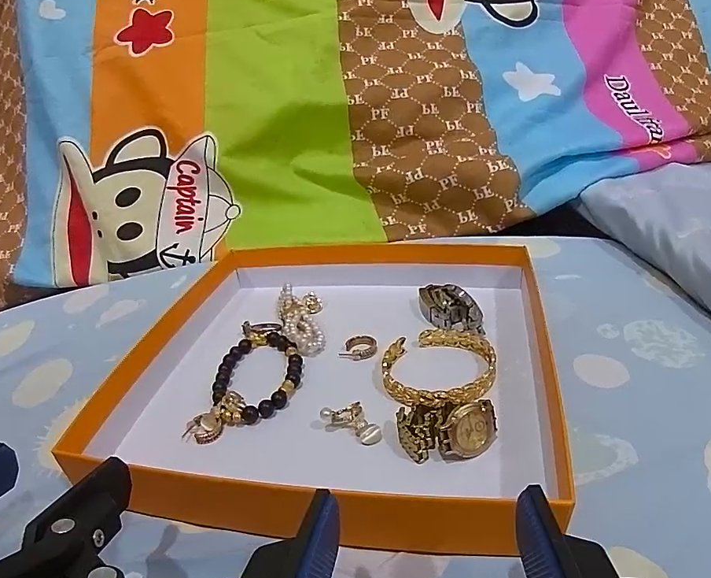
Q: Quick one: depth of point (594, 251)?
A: 365 millimetres
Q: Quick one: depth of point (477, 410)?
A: 187 millimetres
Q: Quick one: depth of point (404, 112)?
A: 472 millimetres
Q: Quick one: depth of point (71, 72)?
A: 446 millimetres
